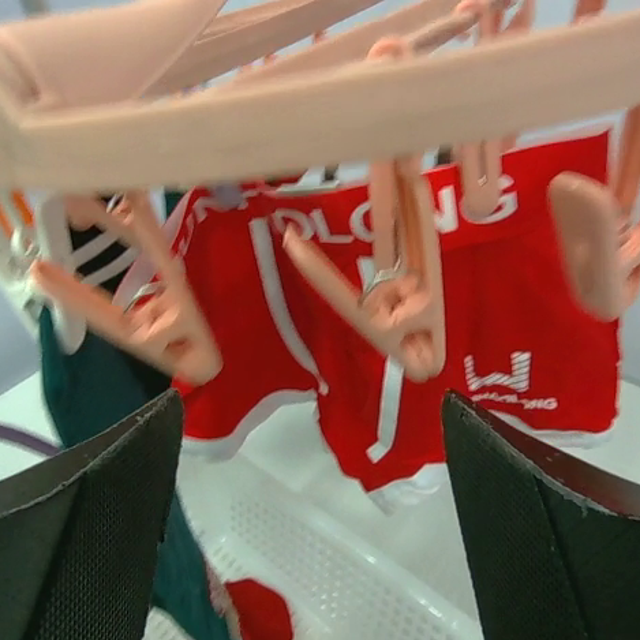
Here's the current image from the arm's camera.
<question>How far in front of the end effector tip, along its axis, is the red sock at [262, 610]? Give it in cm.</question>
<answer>3.1 cm forward.</answer>
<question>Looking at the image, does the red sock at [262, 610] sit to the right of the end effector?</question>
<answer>no</answer>
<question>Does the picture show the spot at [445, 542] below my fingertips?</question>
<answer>Yes.</answer>
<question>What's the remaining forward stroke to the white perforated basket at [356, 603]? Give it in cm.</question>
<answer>2.5 cm or so.</answer>
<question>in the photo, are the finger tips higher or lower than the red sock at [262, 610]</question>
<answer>The finger tips are higher in the photo.</answer>
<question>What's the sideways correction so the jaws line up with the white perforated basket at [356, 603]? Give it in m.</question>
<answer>Just about 0.034 m right.</answer>
